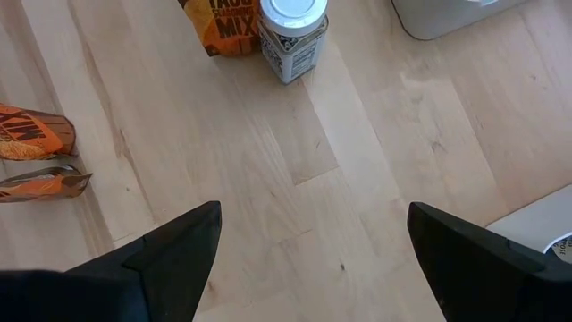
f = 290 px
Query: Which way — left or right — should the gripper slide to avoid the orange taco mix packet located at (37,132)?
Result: right
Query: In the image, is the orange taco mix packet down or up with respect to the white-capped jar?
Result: down
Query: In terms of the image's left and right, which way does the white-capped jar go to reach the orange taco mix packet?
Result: left
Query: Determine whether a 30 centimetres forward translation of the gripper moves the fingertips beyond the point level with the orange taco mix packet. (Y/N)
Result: Y.
